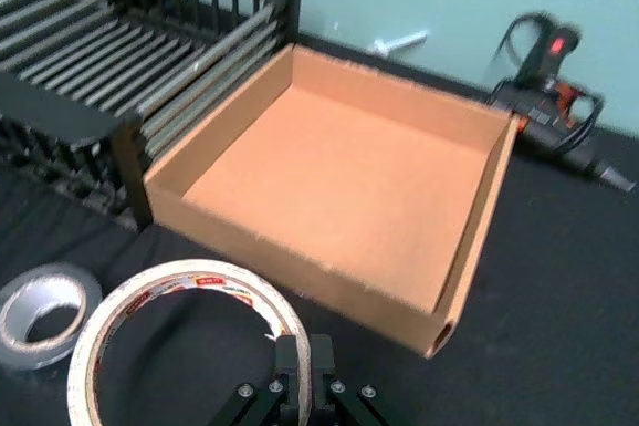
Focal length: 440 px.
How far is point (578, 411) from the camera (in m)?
0.226
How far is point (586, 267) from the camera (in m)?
0.287
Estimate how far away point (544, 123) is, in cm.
34.0
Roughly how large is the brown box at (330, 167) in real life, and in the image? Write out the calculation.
True size ≈ 20.2 cm
Opposite edges: (215, 110), (482, 243)
Size in pixels = √((482 - 215)² + (243 - 110)²) = 298 px
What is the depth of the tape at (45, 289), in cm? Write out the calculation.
True size ≈ 5.9 cm
Opposite edges: (7, 367), (67, 265)
Size in pixels = √((67 - 7)² + (367 - 265)²) = 118 px
Distance from the camera = focal length · true size / size in pixels = 440 · 5.9 / 118 = 22.0 cm
